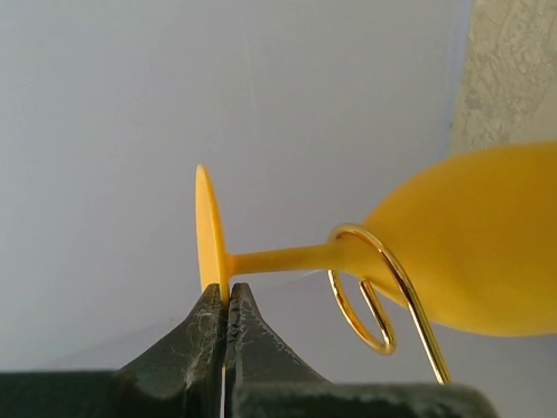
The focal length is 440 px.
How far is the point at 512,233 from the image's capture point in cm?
15.1

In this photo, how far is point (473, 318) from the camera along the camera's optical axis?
0.504ft

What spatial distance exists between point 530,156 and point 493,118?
1.135ft

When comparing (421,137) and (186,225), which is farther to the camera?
(421,137)

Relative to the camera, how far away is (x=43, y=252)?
1.432ft

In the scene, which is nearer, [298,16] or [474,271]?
[474,271]

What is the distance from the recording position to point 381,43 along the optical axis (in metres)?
0.46

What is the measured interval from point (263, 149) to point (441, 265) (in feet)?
1.13

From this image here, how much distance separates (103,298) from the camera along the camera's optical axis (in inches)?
19.45

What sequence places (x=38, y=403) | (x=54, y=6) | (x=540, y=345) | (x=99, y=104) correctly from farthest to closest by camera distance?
(x=540, y=345), (x=99, y=104), (x=54, y=6), (x=38, y=403)

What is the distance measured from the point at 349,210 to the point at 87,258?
12.71 inches

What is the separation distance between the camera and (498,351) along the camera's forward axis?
48.6 centimetres

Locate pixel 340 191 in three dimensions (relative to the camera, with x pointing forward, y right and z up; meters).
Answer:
(0.549, 0.076, 0.022)

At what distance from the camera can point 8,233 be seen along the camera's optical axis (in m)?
0.41

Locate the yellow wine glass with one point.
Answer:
(494, 239)

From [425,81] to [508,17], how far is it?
10.4 cm

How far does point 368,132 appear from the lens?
0.52 metres

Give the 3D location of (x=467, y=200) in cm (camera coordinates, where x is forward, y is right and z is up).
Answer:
(15.9, 6.7, 0.3)
